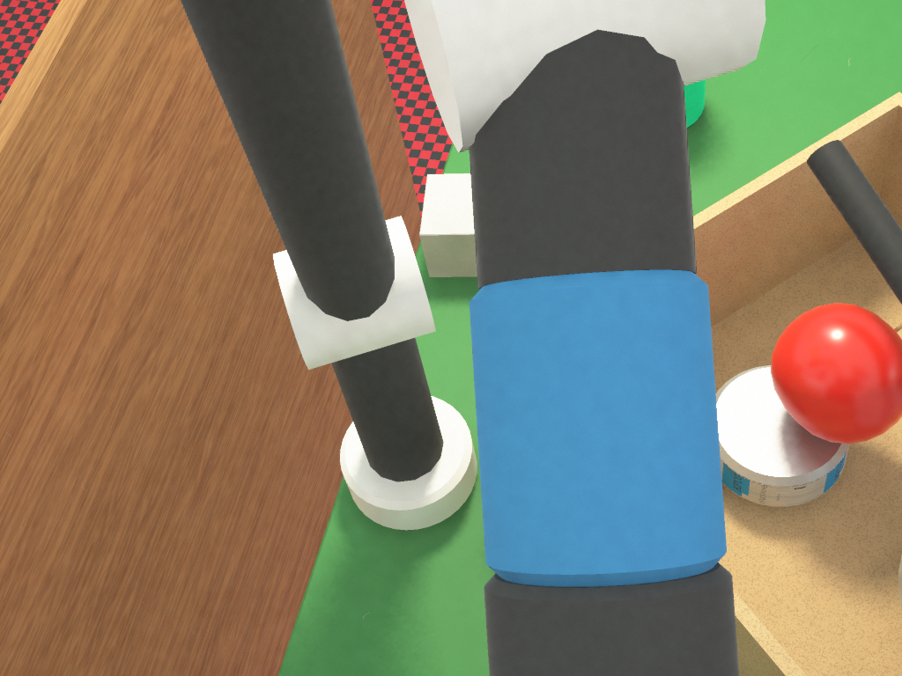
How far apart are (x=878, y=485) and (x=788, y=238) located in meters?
0.169

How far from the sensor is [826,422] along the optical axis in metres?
0.739

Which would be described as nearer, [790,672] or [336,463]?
[790,672]

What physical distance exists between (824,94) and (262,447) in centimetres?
67.6

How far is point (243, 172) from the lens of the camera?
1238 mm

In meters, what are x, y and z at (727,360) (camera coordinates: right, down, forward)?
(0.181, 0.015, 0.869)

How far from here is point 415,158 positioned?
88.29 inches

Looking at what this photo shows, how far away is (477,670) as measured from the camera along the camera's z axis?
77.5 centimetres

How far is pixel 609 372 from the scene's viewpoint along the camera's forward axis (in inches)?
10.70

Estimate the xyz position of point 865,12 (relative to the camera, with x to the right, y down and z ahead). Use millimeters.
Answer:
(323, -254, 1034)

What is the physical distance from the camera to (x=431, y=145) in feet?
7.398

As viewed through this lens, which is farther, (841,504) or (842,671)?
(841,504)

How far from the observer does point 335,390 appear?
5.165 ft

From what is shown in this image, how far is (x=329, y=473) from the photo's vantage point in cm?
159.6

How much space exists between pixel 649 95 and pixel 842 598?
1.834 feet

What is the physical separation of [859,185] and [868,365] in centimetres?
9.9

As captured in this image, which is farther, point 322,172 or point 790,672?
point 790,672

